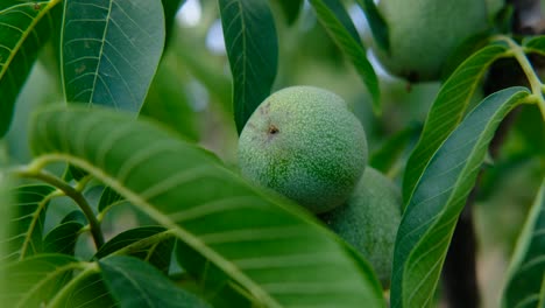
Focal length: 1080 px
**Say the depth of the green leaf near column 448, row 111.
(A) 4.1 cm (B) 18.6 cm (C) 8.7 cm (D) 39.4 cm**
(D) 39.4 cm

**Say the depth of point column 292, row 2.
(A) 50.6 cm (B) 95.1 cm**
(A) 50.6 cm

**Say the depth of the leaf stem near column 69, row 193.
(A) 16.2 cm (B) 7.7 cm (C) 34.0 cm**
(C) 34.0 cm

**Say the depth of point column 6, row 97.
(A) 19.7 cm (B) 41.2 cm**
(B) 41.2 cm

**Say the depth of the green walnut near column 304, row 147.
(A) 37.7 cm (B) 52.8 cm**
(A) 37.7 cm

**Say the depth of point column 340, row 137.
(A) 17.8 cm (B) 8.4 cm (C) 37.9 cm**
(C) 37.9 cm

